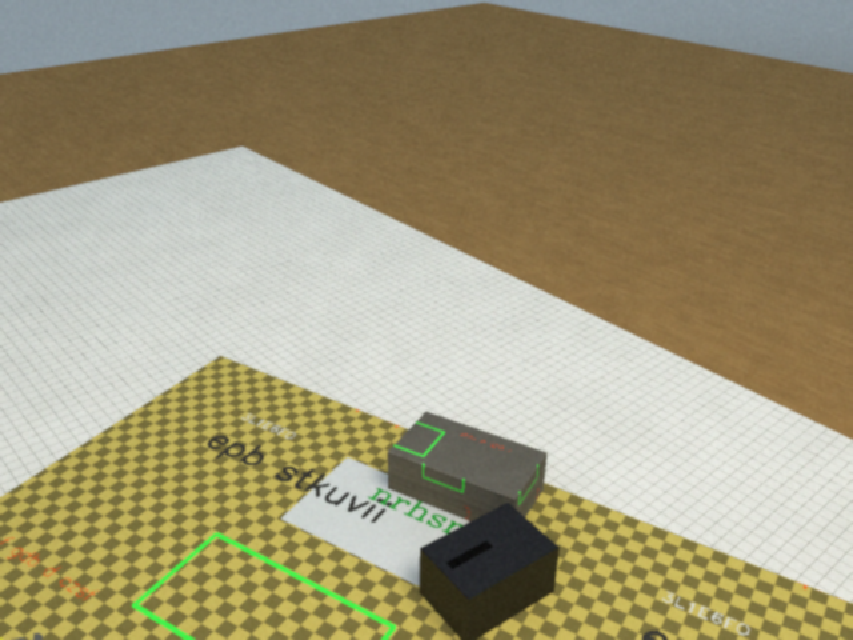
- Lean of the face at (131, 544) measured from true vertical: 90°
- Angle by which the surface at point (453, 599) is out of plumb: 0°
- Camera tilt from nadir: 60°
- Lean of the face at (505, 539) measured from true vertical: 90°
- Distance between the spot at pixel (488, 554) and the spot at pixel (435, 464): 9.0cm
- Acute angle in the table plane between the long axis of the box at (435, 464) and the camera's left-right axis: 29°
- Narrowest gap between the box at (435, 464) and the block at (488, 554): 0.8cm
